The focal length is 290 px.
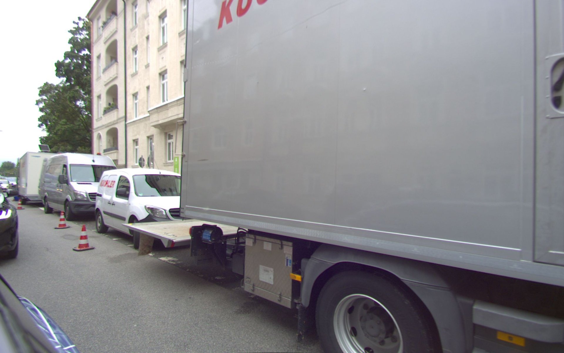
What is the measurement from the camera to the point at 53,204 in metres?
11.8

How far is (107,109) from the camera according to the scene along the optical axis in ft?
88.9

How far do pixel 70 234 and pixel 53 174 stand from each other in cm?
618

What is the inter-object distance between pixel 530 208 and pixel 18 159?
82.4 feet

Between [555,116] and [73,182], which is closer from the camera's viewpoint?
[555,116]

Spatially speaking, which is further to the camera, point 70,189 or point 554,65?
point 70,189

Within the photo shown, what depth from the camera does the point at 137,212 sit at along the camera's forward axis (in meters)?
6.13

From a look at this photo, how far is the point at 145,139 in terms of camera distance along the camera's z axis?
21.7m

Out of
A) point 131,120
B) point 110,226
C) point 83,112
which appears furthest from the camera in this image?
point 83,112

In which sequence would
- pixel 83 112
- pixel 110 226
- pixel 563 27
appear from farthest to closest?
pixel 83 112
pixel 110 226
pixel 563 27

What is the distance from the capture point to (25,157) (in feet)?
52.8

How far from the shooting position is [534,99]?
4.62 ft

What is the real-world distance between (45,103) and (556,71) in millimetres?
51154

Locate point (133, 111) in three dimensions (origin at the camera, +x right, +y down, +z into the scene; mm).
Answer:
(-11650, -5046, 23635)

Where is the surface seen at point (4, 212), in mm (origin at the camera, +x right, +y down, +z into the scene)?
(-4874, 636, 5229)

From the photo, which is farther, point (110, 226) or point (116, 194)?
point (110, 226)

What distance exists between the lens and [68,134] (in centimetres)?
3973

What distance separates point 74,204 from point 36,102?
40.0 m

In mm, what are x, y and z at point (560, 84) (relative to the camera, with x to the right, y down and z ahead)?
(1297, -403, 1341)

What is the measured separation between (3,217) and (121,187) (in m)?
2.32

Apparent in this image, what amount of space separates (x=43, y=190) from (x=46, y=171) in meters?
0.96

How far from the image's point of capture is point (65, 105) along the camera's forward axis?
133 feet

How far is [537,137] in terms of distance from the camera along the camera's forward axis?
1370 millimetres
